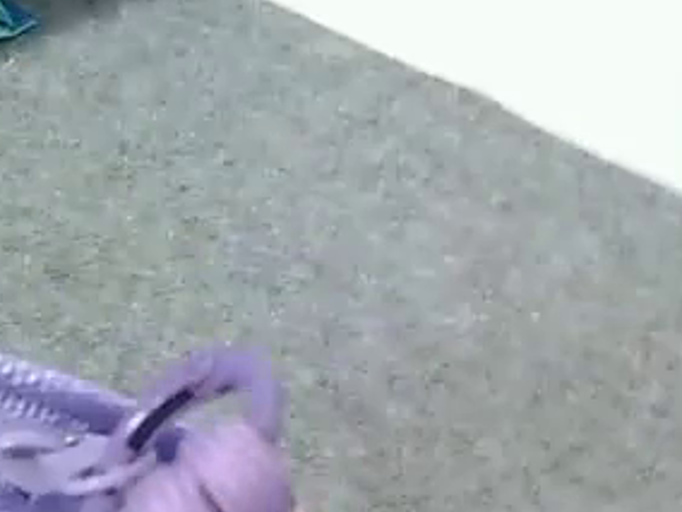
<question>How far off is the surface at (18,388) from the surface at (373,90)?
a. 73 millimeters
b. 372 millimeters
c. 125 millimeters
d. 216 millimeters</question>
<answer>b</answer>
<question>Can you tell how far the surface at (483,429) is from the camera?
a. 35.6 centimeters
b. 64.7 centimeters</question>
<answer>a</answer>
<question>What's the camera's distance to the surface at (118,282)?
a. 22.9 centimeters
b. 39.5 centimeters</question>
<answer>b</answer>
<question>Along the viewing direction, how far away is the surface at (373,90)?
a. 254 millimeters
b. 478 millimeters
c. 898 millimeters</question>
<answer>b</answer>
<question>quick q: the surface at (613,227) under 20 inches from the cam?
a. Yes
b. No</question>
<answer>a</answer>
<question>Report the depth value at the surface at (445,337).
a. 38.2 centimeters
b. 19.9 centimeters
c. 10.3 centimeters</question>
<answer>a</answer>
